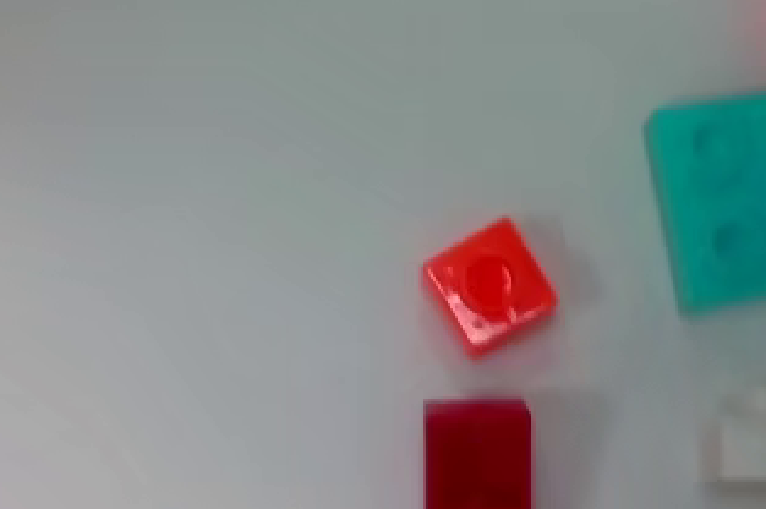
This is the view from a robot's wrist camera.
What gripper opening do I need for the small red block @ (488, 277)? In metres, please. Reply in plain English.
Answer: Approximately 0.015m.
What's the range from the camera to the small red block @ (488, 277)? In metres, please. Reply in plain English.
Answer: I'd estimate 0.220m.
